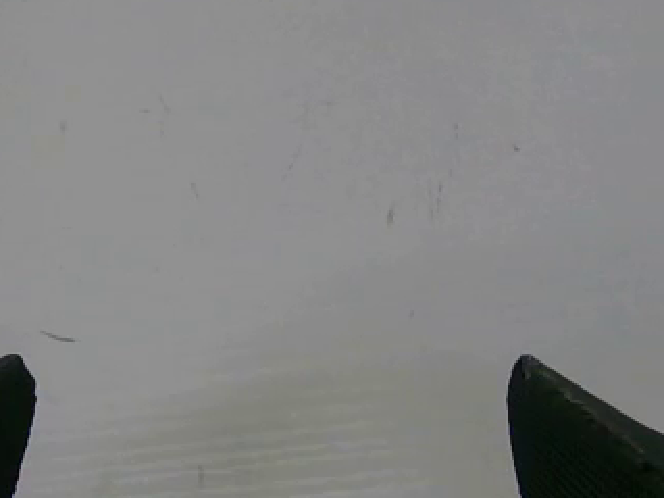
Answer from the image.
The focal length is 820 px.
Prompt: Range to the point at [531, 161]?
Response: From the viewpoint of this photo, the point at [531, 161] is 0.272 metres away.

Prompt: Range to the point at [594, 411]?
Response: From the viewpoint of this photo, the point at [594, 411] is 0.112 metres away.

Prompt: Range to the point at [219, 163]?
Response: From the viewpoint of this photo, the point at [219, 163] is 0.284 metres away.

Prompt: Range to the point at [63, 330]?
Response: From the viewpoint of this photo, the point at [63, 330] is 0.256 metres away.

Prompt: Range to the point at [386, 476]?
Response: From the viewpoint of this photo, the point at [386, 476] is 0.223 metres away.

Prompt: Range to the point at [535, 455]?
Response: From the viewpoint of this photo, the point at [535, 455] is 0.128 metres away.

